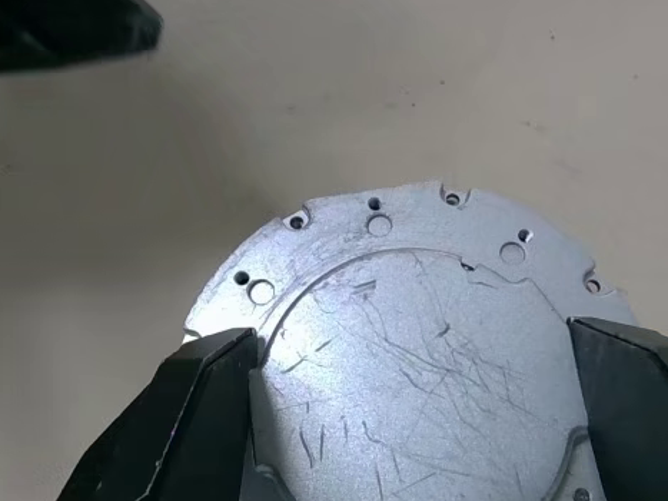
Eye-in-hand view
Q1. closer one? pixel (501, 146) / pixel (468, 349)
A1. pixel (468, 349)

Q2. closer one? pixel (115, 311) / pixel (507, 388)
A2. pixel (507, 388)

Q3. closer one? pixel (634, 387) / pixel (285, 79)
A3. pixel (634, 387)

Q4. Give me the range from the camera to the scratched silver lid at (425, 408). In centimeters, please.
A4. 9

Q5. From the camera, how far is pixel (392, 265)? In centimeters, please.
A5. 10

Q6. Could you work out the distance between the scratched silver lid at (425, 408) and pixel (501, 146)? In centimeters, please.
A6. 8

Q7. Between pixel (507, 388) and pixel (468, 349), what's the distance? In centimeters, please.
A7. 1

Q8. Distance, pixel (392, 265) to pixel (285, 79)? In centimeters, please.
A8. 7

